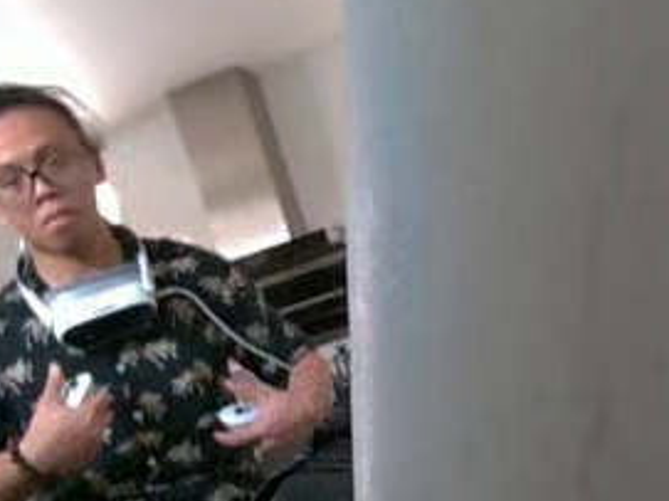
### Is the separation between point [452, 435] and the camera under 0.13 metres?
Yes.

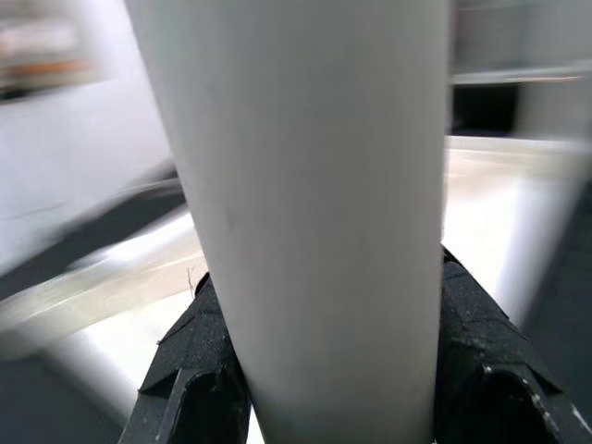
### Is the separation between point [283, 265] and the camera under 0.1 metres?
Yes.

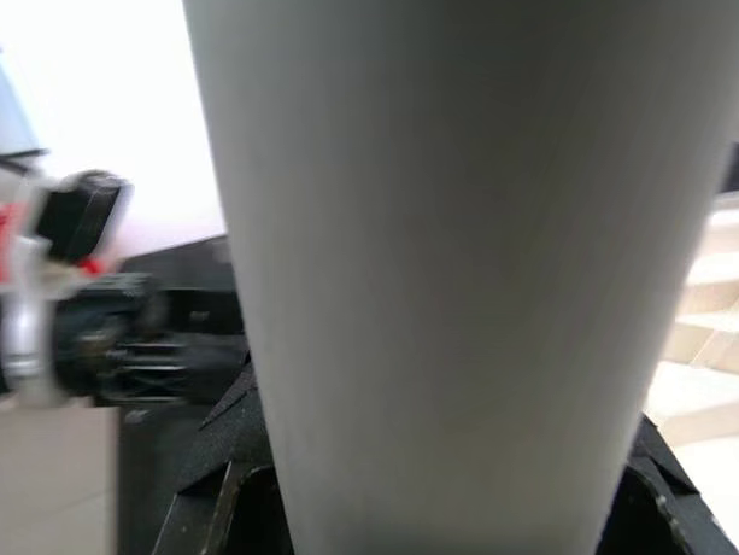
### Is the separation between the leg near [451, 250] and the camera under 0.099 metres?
Yes.

